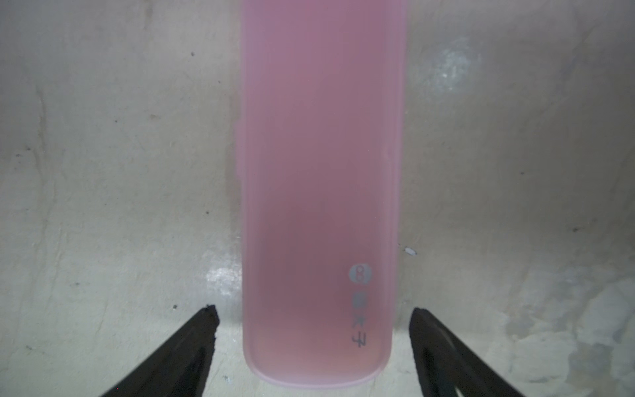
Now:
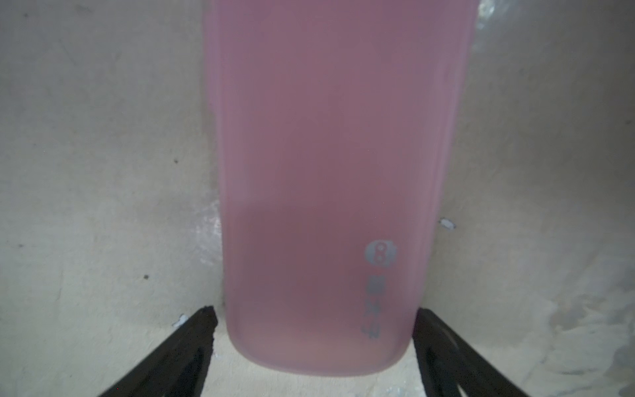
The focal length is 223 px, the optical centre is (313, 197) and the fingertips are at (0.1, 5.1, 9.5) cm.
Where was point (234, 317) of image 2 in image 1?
[249, 337]
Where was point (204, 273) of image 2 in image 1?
[223, 301]
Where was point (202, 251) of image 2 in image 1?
[222, 282]
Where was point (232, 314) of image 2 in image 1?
[248, 334]
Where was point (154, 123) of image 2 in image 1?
[194, 186]
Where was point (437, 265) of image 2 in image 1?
[407, 285]
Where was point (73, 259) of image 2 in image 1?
[117, 293]
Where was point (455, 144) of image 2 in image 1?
[406, 193]
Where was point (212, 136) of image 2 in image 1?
[236, 194]
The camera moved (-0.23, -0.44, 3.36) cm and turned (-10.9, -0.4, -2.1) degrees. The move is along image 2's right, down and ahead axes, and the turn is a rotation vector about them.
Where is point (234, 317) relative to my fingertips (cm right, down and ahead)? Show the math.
Same point in image 1: (249, 337)
Lens distortion: small
With the camera's turn undone = (249, 337) rotated by (10.9, 0.4, 2.1) degrees = (253, 281)
Shift in y = 281 - 317 = -36 px
Pixels from centre = 281 - 197 = 84 px
Depth = (focal length * move down - pixels from centre * move ahead) / shift = (223 * (-0.44) - 84 * 3.36) / (-36) = (-98.12 - 282.24) / (-36) = -380.36 / (-36) = 10.6 cm
Right of the camera: about -3.8 cm
Down from the camera: about 5.3 cm
Offset = (right, down, depth) - fingertips = (-3.8, 5.3, 10.6) - (0.1, 5.1, 9.5) = (-3.9, 0.2, 1.1) cm
Between the fingers? maybe
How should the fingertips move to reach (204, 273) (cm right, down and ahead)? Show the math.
Same point in image 1: (223, 301)
Lens distortion: small
With the camera's turn undone = (223, 301) rotated by (10.9, 0.4, 2.1) degrees = (228, 250)
Shift in x = 228 - 204 = 24 px
Pixels from centre = 228 - 313 = -85 px
Depth = (focal length * move right - pixels from centre * move ahead) / shift = (223 * (-0.23) - (-85) * 3.36) / 24 = (-51.29 - (-285.6)) / 24 = 234.31 / 24 = 9.8 cm
Right of the camera: about -4.8 cm
Down from the camera: about 3.1 cm
Offset = (right, down, depth) - fingertips = (-4.8, 3.1, 9.8) - (0.1, 5.1, 9.5) = (-4.9, -2.0, 0.3) cm
Between the fingers? maybe
